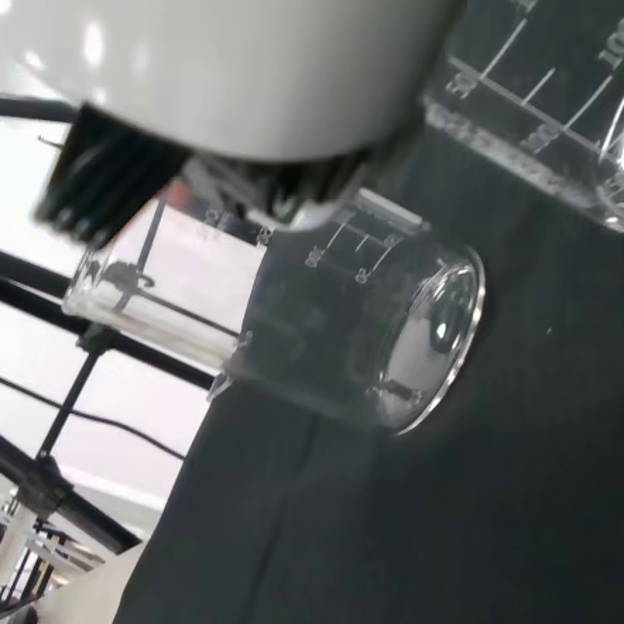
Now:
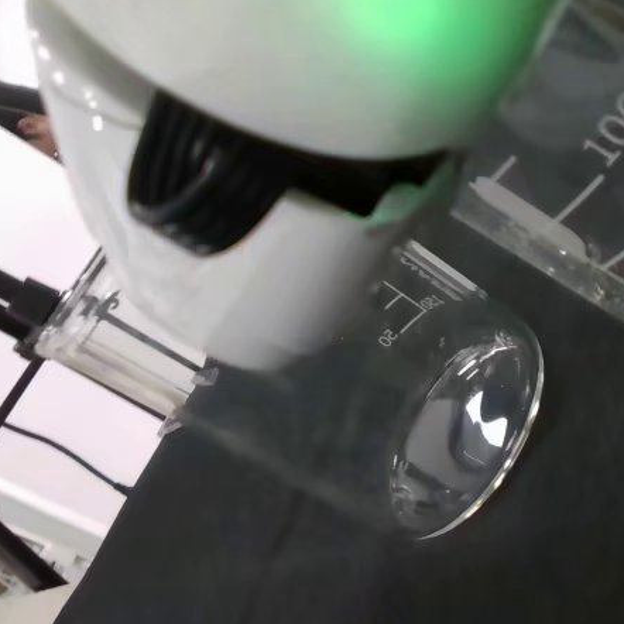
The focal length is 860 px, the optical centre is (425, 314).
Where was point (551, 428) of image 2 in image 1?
[489, 328]
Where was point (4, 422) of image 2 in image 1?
[72, 410]
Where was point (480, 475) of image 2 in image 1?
[439, 375]
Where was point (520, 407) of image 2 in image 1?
[466, 316]
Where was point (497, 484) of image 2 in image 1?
[452, 380]
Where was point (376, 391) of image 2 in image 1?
[355, 321]
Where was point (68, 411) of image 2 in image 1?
[137, 403]
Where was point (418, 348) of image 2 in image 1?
[389, 281]
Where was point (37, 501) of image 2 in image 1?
[120, 491]
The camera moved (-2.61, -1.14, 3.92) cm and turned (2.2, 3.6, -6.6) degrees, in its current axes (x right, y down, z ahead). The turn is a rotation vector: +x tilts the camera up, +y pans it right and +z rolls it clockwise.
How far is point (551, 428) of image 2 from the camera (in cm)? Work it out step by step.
Same point in image 1: (489, 328)
Lens distortion: small
Without the rotation = (489, 328) rotated by (-2.2, -3.6, 6.6) degrees = (431, 365)
Disparity in x = 431 − 551 = -120 px
Pixels from centre = 431 − 425 = 6 px
Depth = (focal length × move right − pixels from centre × move ahead) ÷ disparity = (860 × (-2.61) − 6 × 3.92) ÷ (-120) = (-2244.6 − 23.52) ÷ (-120) = -2268.12 ÷ (-120) = 18.9 cm
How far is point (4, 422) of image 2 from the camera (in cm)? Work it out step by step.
Same point in image 1: (72, 410)
Lens distortion: small
Without the rotation = (72, 410) rotated by (-2.2, -3.6, 6.6) degrees = (-5, 401)
Disparity in y = 401 − 422 = -21 px
Pixels from centre = 401 − 314 = 87 px
Depth = (focal length × move down − pixels from centre × move ahead) ÷ disparity = (860 × (-1.14) − 87 × 3.92) ÷ (-21) = (-980.4 − 341.04) ÷ (-21) = -1321.44 ÷ (-21) = 62.9 cm
